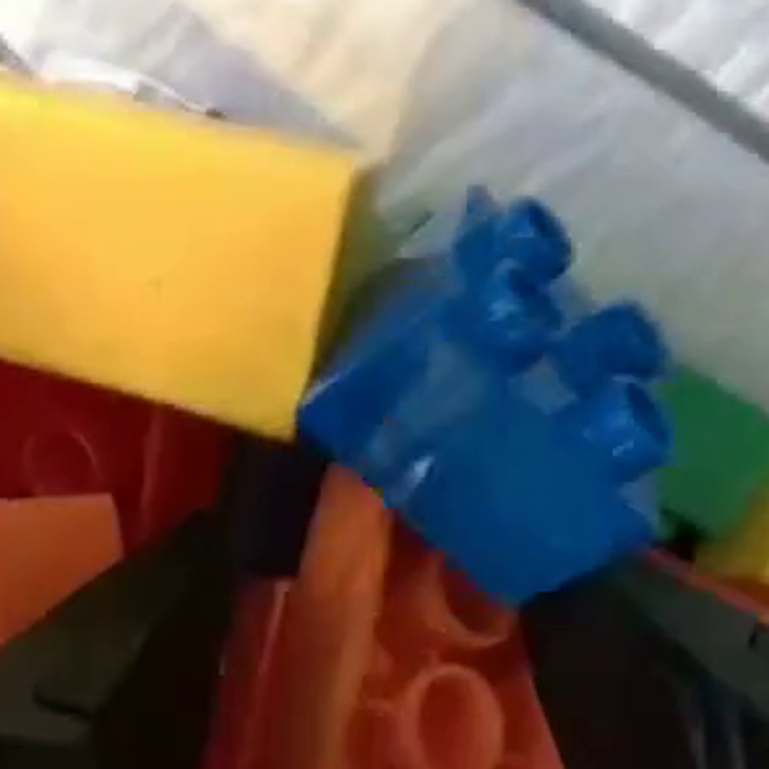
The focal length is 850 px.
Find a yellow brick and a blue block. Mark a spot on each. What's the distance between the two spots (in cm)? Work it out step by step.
Yellow brick: at (110, 254), depth ~ 8.5 cm
Blue block: at (480, 405), depth ~ 8.1 cm
Gap across the image ~ 3.9 cm
Depth gap = 8.5 - 8.1 = 0.4 cm
Distance = sqrt(gap across the image**2 + depth gap**2) = sqrt(3.9**2 + 0.4**2) = 3.9 cm
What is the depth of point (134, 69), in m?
0.14
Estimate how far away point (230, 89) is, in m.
0.14
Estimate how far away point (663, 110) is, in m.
0.15
